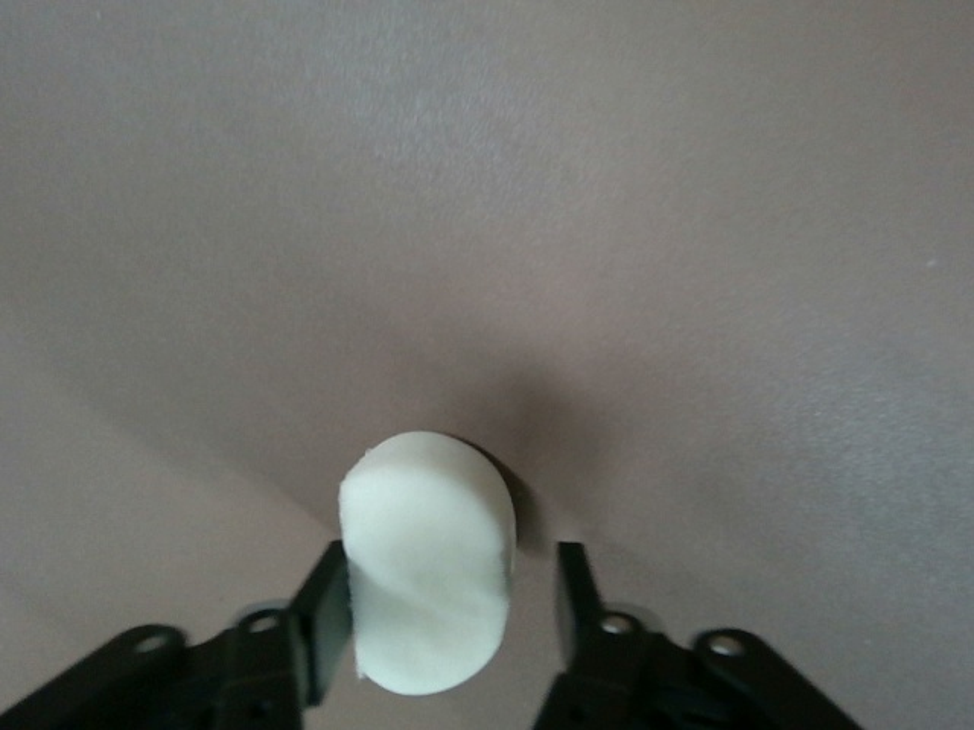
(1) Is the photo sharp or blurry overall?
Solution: Blurry
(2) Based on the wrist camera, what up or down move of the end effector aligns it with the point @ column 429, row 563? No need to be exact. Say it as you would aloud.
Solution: Up by two centimetres
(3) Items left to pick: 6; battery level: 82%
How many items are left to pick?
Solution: There are 6 items left to pick.
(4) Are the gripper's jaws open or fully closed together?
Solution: The jaws are open, with a gap between them.
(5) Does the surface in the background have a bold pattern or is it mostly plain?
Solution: It is mostly plain, with only a fine grain and some soft shine.
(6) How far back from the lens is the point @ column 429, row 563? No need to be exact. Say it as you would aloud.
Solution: Fourteen centimetres
